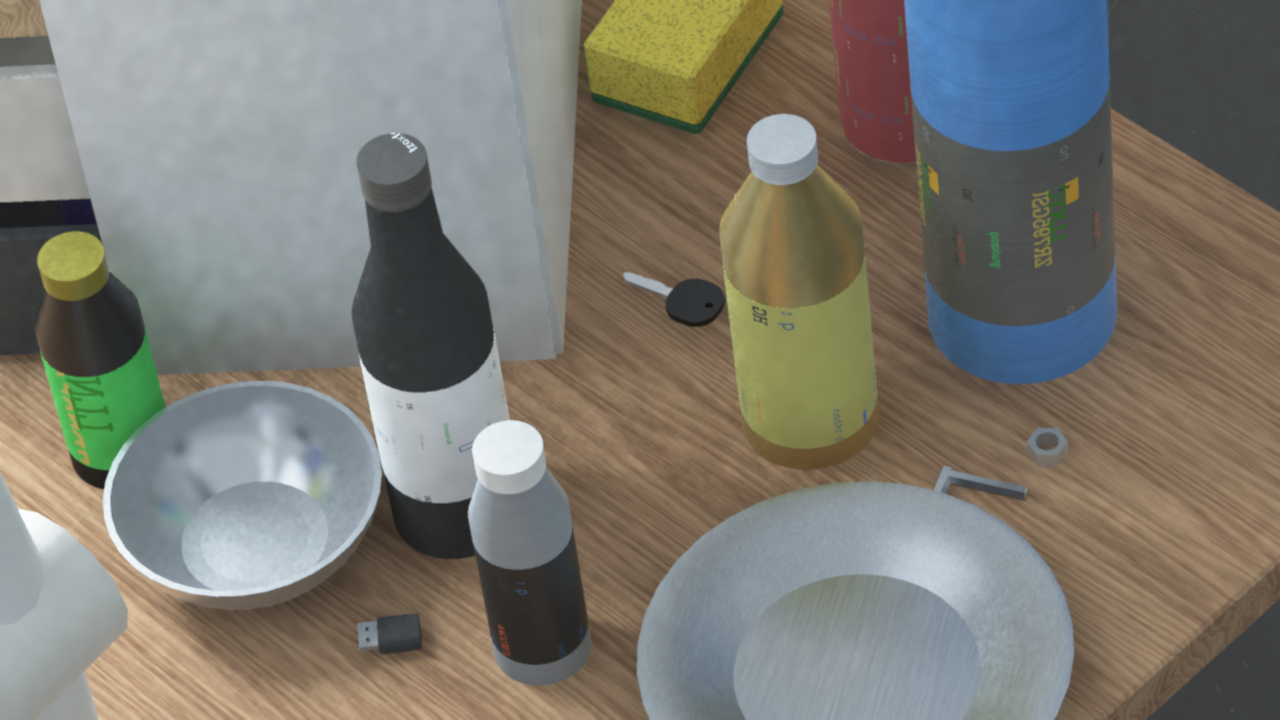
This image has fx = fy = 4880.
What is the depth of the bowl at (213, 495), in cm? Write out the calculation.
Physical size: about 12.4 cm
Edges: (104, 495), (378, 495)
Apparent size = 378 - 104 = 274 px
Depth = focal length * physical size / apparent size = 4880 * 12.4 / 274 = 220.8 cm
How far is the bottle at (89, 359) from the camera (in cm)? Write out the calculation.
Physical size: about 4.7 cm
Edges: (46, 371), (148, 344)
Apparent size = sqrt((148 - 46)^2 + (371 - 344)^2) = 106 px
Depth = focal length * physical size / apparent size = 4880 * 4.7 / 106 = 216.4 cm
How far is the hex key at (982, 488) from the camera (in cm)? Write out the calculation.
Physical size: about 4.1 cm
Edges: (937, 477), (1025, 500)
Apparent size = sqrt((1025 - 937)^2 + (500 - 477)^2) = 91 px
Depth = focal length * physical size / apparent size = 4880 * 4.1 / 91 = 219.9 cm
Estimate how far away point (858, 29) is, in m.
2.28
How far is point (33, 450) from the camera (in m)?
2.28
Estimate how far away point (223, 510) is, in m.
2.23
